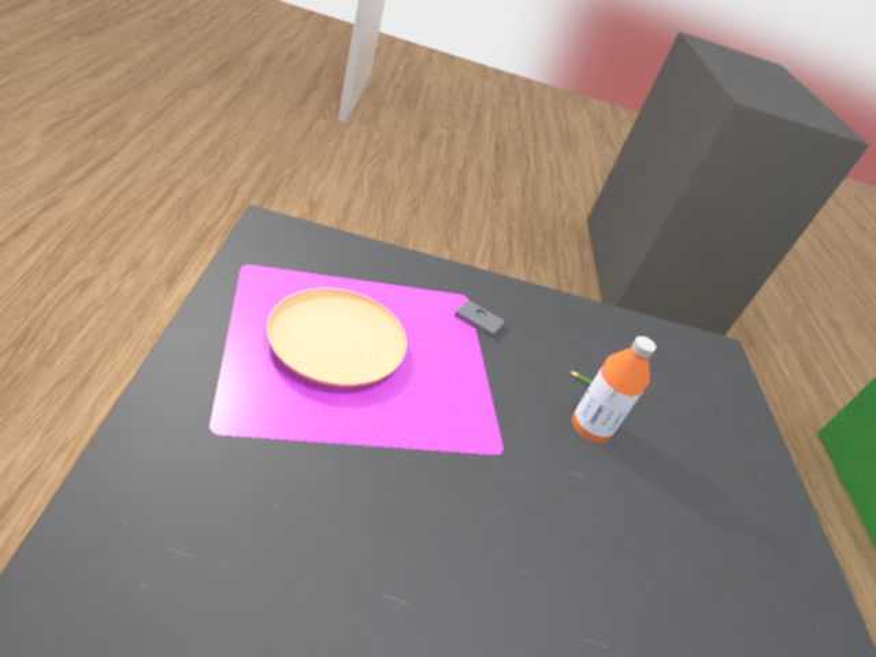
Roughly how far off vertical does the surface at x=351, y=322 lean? roughly 89 deg
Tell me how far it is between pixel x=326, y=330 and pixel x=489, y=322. roughly 30 cm
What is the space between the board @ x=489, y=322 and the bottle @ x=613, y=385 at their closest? roughly 20 cm
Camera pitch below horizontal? roughly 39 deg
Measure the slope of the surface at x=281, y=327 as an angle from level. roughly 23 deg
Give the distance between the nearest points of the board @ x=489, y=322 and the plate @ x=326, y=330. roughly 13 cm
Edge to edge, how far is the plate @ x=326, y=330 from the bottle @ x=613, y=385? roughly 29 cm
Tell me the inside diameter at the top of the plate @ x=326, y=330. roughly 22 cm
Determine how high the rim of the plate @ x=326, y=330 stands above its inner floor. roughly 2 cm
